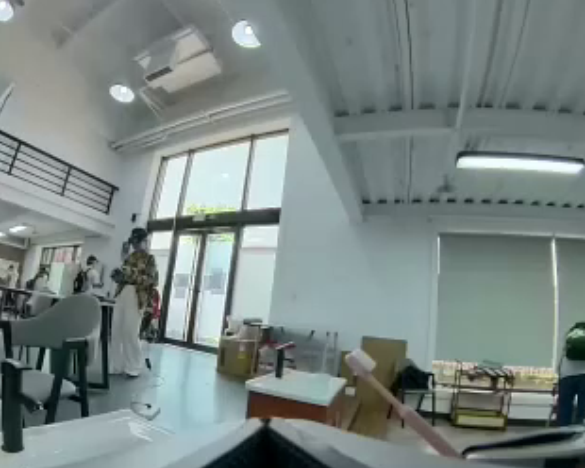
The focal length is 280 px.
The spot at pixel (210, 221) vs the spot at pixel (323, 174), which is nearer the lens?

The spot at pixel (323, 174).

In terms of distance to the camera, which is greater: the spot at pixel (461, 202) or the spot at pixel (148, 34)?

The spot at pixel (148, 34).

Out of the spot at pixel (412, 46) and the spot at pixel (95, 176), which is closer in?

The spot at pixel (412, 46).

What's the z-distance of the spot at pixel (308, 300) from the camera? Measure in feet.

About 13.5 feet.

Tell me the distance between the spot at pixel (148, 34) and the spot at pixel (461, 202). Measure in feet.

About 19.8 feet.

